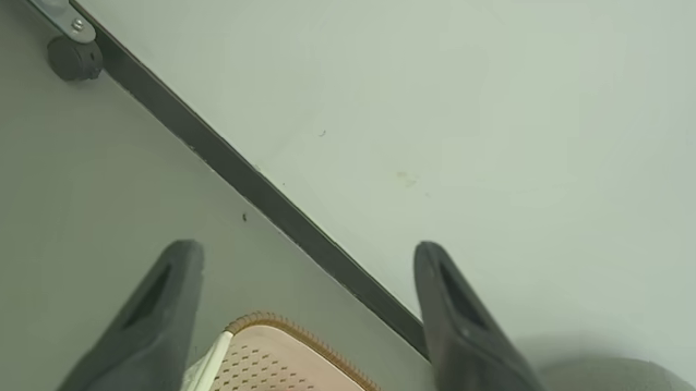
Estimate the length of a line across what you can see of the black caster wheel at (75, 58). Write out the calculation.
Physical size ≈ 6.5 cm
Endpoints: (48, 58), (102, 58)
Size in the image = 102 - 48 = 54 px
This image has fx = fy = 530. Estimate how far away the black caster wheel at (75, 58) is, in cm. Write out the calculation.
Depth = focal length * physical size / size in the image = 530 * 6.5 / 54 = 63.8 cm
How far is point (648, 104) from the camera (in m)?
0.57
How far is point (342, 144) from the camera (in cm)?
69.9
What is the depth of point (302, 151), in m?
0.72
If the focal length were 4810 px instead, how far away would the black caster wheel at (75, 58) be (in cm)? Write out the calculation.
Depth = focal length * physical size / size in the image = 4810 * 6.5 / 54 = 579.0 cm
